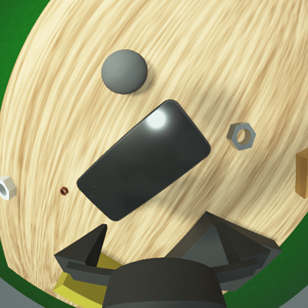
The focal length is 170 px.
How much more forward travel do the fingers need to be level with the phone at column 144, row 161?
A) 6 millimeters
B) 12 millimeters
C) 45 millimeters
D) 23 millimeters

C

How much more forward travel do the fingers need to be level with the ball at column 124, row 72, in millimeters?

13 millimeters

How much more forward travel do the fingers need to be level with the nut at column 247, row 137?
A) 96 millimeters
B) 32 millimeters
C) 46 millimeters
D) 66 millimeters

C

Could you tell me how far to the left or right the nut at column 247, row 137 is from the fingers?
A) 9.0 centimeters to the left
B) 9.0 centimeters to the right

B

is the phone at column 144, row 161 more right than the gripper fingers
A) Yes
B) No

B

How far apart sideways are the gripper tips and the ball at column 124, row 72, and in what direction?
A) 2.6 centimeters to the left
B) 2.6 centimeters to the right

A

